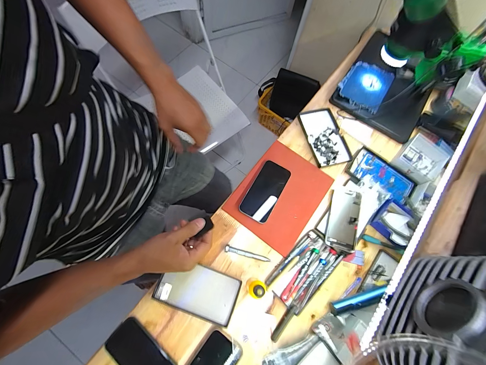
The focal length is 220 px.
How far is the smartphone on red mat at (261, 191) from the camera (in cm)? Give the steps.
Edge pixels: (279, 165), (250, 217)
Real size across the line of sight ≈ 15.4 cm
Size in pixels = √((279 - 250)² + (217 - 165)²) = 60 px
Distance = focal length · real size / size in pixels = 220 · 15.4 / 60 = 56.5 cm
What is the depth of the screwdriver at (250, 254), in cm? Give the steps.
Edge pixels: (224, 248), (270, 259)
Real size across the line of sight ≈ 11.1 cm
Size in pixels = √((270 - 224)² + (259 - 248)²) = 47 px
Distance = focal length · real size / size in pixels = 220 · 11.1 / 47 = 52.0 cm
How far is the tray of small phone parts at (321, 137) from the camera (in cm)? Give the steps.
Edge pixels: (311, 110), (336, 164)
Real size across the line of sight ≈ 17.0 cm
Size in pixels = √((336 - 311)² + (164 - 110)²) = 60 px
Distance = focal length · real size / size in pixels = 220 · 17.0 / 60 = 62.3 cm
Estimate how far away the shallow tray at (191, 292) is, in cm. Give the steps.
Edge pixels: (161, 276), (235, 305)
Real size across the line of sight ≈ 17.7 cm
Size in pixels = √((235 - 161)² + (305 - 276)²) = 79 px
Distance = focal length · real size / size in pixels = 220 · 17.7 / 79 = 49.3 cm
